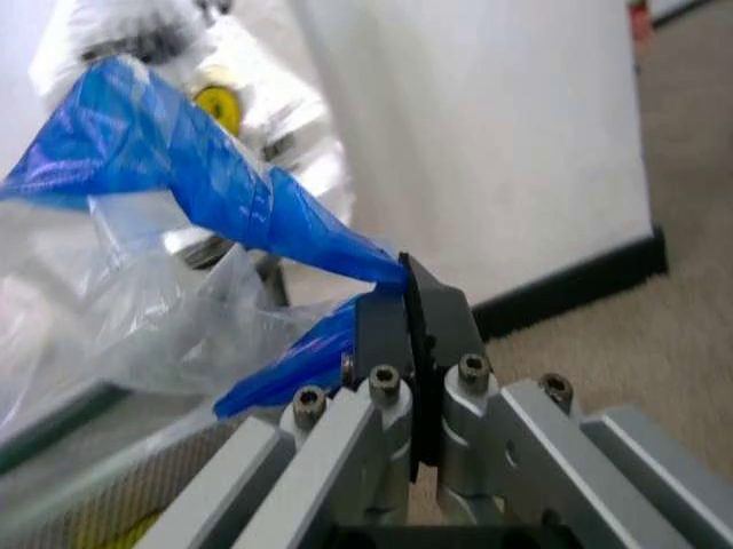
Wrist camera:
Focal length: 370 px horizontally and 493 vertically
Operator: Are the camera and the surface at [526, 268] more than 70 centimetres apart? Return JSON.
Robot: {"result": false}
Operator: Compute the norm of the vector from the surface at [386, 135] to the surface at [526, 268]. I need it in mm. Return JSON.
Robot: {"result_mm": 237}
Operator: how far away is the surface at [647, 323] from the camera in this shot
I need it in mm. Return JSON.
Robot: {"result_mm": 455}
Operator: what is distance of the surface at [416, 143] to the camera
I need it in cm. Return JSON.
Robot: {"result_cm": 48.9}
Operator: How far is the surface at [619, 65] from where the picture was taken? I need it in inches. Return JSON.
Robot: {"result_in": 17.6}
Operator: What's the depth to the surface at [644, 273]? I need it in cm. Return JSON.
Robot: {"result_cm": 50.1}
